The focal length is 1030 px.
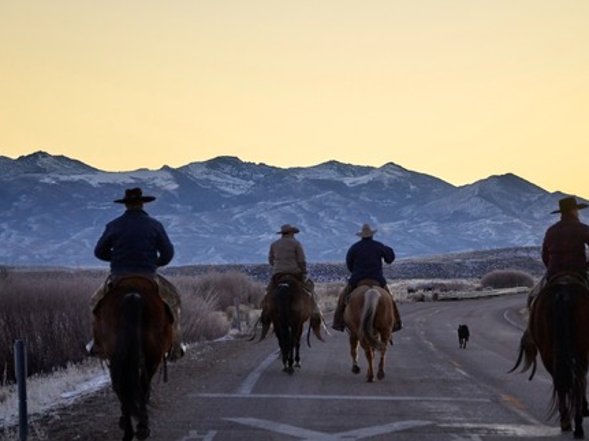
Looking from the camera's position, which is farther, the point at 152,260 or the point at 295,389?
the point at 295,389

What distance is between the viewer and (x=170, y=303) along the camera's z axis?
12040mm

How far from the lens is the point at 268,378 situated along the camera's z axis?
17.8 meters

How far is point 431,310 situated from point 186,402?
3864cm

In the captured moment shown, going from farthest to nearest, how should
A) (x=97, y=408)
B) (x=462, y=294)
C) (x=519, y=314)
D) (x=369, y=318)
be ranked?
(x=462, y=294) > (x=519, y=314) > (x=369, y=318) > (x=97, y=408)

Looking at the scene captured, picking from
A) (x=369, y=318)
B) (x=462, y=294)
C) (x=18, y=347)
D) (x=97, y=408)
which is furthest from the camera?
(x=462, y=294)

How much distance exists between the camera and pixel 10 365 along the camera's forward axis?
2393cm

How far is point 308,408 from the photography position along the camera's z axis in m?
13.8

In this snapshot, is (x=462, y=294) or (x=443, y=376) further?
(x=462, y=294)

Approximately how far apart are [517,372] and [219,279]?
35.9 m

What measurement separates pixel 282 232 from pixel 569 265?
329 inches

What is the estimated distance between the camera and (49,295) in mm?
26840

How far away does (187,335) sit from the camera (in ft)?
96.6

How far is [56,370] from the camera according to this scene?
76.6 feet

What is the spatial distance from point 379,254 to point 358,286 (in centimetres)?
67

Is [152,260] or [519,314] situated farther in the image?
[519,314]

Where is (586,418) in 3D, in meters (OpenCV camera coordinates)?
(3.80, 2.58, 13.20)

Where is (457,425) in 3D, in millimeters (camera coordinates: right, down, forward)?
(1957, 2468, 12293)

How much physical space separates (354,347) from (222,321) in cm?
1545

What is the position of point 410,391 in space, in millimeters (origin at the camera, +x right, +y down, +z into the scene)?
(1807, 2659, 15933)

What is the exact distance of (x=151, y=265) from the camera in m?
11.9

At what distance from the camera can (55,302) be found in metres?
26.4

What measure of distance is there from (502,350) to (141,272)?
1610cm
